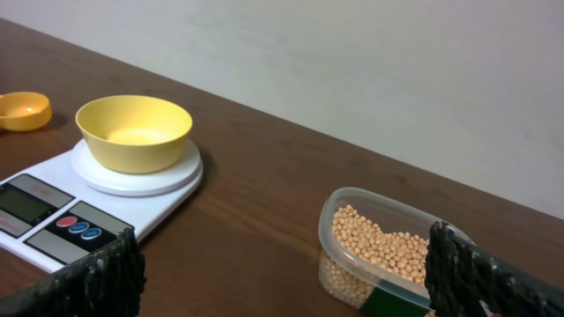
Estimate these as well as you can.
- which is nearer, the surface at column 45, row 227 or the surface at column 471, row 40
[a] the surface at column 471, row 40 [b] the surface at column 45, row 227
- b
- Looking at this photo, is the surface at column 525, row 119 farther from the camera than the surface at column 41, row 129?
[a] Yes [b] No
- a
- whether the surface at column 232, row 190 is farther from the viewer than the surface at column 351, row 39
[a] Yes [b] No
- b
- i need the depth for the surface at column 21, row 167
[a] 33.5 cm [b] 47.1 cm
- a
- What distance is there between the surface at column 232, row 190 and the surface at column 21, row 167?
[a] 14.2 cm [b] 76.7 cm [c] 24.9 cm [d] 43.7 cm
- c
